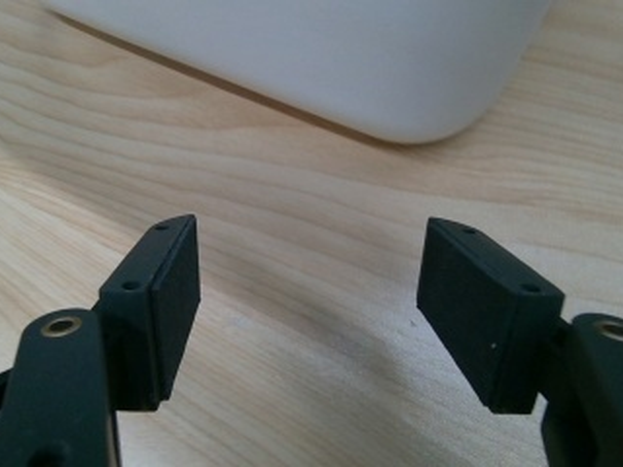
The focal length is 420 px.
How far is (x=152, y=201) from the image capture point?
15.7cm

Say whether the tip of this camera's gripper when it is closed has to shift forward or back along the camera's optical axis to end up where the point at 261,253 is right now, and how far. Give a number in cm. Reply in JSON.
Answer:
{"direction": "forward", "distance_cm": 3.3}

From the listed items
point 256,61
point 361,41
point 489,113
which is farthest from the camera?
point 489,113

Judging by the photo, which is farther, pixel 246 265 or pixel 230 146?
pixel 230 146

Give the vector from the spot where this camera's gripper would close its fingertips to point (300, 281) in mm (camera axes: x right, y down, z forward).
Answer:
(-3, 9, 28)

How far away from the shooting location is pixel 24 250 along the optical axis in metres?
0.15

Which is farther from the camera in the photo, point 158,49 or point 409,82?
point 158,49

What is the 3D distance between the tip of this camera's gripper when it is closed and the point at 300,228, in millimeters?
39

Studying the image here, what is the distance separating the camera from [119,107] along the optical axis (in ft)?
0.59

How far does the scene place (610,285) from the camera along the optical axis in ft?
0.46

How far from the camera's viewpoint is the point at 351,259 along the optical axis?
14.4cm

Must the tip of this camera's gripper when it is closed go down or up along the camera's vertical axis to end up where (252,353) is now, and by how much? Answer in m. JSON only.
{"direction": "down", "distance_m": 0.030}

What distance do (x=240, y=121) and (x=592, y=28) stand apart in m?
0.17

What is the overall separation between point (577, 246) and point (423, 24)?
0.09 metres

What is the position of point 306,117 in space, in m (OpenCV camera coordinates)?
(-0.002, -0.048, 0.176)

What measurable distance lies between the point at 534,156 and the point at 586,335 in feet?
0.37

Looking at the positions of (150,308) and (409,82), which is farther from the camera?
(409,82)

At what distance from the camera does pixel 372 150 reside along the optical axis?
0.17 metres

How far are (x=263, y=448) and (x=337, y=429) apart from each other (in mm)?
21

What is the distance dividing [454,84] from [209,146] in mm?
93

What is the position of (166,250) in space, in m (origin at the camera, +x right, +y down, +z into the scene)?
(-0.029, 0.003, 0.082)

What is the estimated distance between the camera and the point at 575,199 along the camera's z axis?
15.5cm

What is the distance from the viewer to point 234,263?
144 millimetres

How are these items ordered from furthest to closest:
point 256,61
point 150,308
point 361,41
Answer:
point 256,61, point 361,41, point 150,308

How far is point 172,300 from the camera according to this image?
3.10 inches

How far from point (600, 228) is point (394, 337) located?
3.18 inches

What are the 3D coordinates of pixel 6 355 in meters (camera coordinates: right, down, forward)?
(-0.099, 0.040, 0.129)
